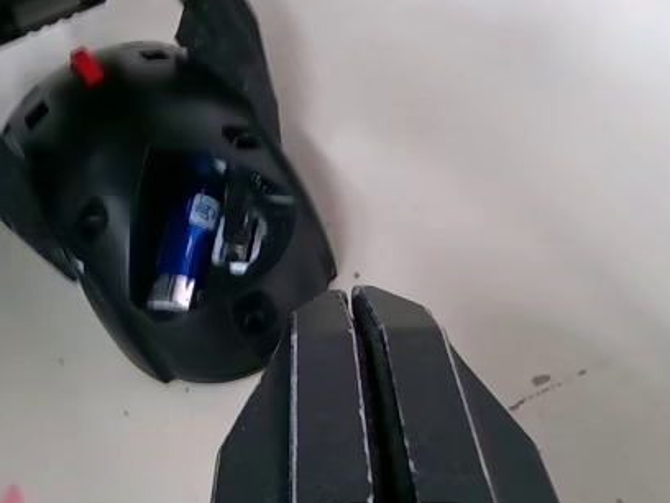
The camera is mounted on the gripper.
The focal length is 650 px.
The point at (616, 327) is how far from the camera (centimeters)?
15.5

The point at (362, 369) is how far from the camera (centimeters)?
7.3

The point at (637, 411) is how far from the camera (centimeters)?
14.5

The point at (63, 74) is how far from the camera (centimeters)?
16.8

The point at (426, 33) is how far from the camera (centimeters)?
20.5

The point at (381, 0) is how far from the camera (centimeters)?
21.3

